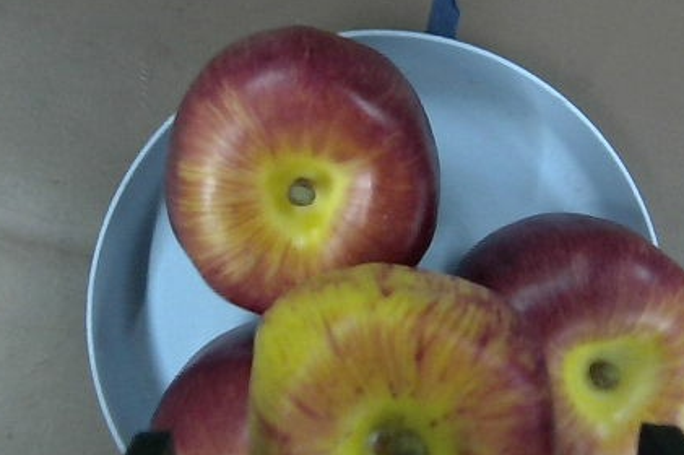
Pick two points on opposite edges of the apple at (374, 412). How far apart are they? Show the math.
Real size ≈ 5.3 cm
Edges: (249, 412), (548, 412)
Size in the image = 548 − 249 = 299 px
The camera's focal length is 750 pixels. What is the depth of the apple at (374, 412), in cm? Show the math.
Distance = focal length × real size ÷ size in the image = 750 × 5.3 ÷ 299 = 13.3 cm
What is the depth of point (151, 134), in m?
0.248
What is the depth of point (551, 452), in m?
0.131
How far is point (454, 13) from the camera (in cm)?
24.6
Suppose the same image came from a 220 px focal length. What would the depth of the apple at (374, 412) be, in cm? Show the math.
Distance = focal length × real size ÷ size in the image = 220 × 5.3 ÷ 299 = 3.9 cm
